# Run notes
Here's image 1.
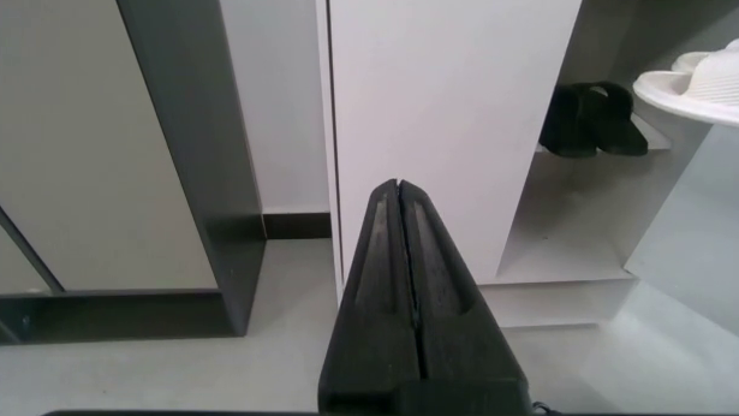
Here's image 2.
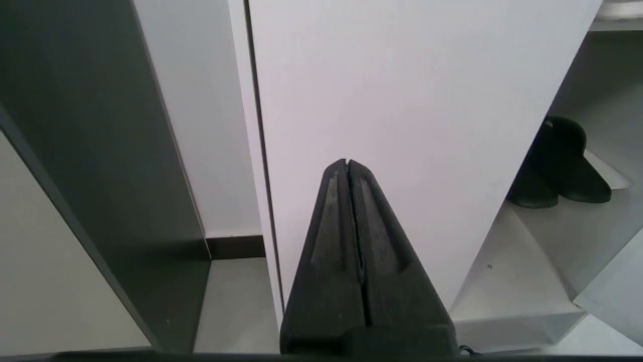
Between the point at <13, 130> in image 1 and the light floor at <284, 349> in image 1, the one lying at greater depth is the light floor at <284, 349> in image 1.
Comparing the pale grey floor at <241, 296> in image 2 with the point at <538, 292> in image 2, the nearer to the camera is the point at <538, 292> in image 2.
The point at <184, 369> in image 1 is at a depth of 63.1 centimeters.
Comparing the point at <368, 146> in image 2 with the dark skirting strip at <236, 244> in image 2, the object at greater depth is the dark skirting strip at <236, 244> in image 2.
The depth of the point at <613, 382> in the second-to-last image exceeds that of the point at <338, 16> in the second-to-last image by 28.3 centimeters.
